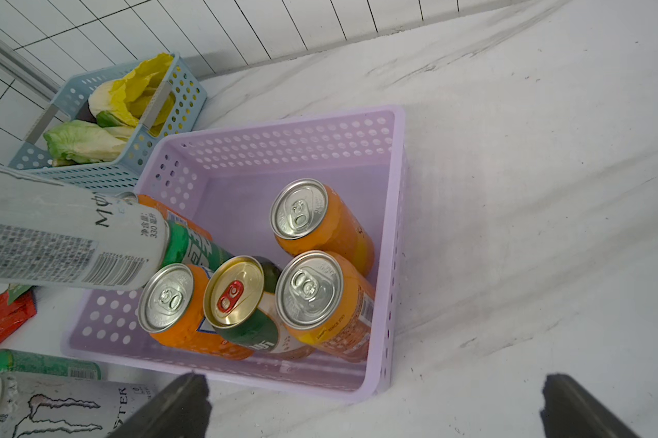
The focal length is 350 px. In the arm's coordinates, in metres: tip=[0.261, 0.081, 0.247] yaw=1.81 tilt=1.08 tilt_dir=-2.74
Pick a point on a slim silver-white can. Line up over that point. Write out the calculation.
Slim silver-white can: pixel (37, 234)
Going straight down, the gripper lands at: (461, 428)
Error right in the image ≈ -0.252 m
Error up in the image ≈ 0.099 m
Image right, in the arm's axes = (cos(yaw), sin(yaw)) = (cos(1.81), sin(1.81)) = (-0.237, 0.972)
Image up, in the arm's axes = (-sin(yaw), cos(yaw)) = (-0.972, -0.237)
Move = error right × image right + error up × image up = -0.252 × (-0.237, 0.972) + 0.099 × (-0.972, -0.237) = (-0.037, -0.268) m
Goal = tip + move = (0.261, 0.081) + (-0.037, -0.268) = (0.224, -0.187) m
Distance to move = √((-0.037)² + (-0.268)²) = 0.271 m
Lined up to begin with (within 0.02 m)? 0.271 ≥ 0.02, so no
